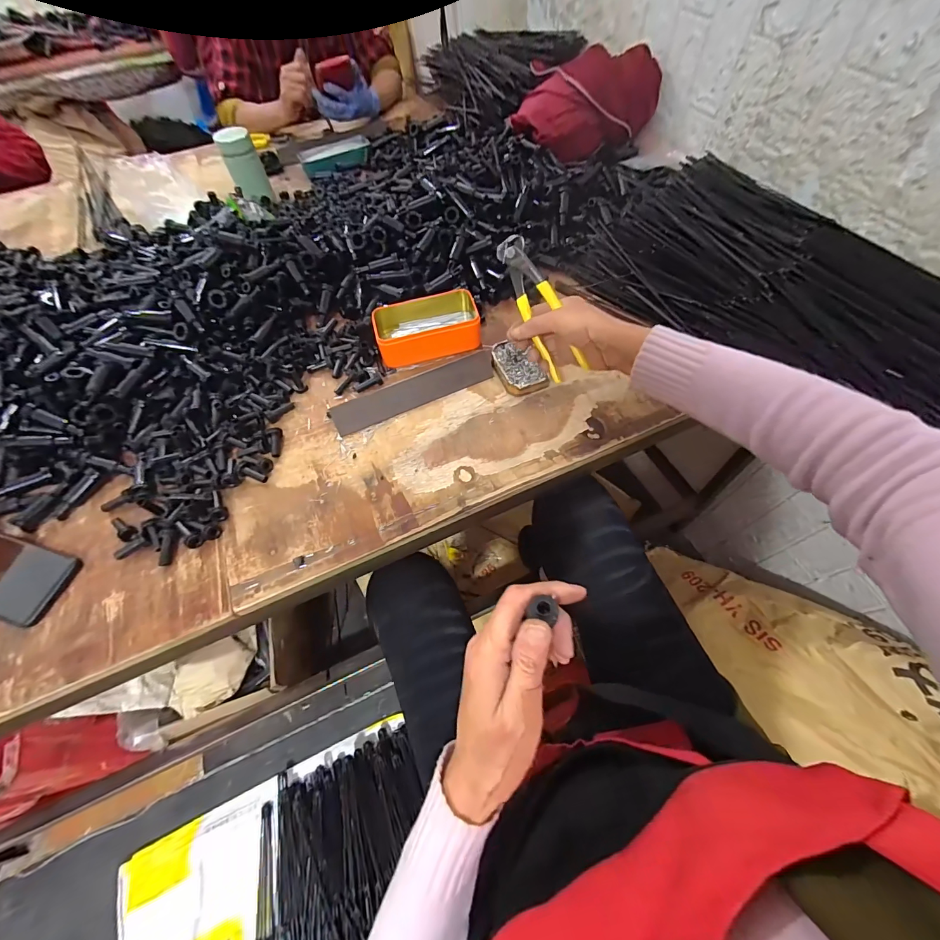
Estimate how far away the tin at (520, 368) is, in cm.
54.4
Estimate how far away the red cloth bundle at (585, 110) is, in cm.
72.5
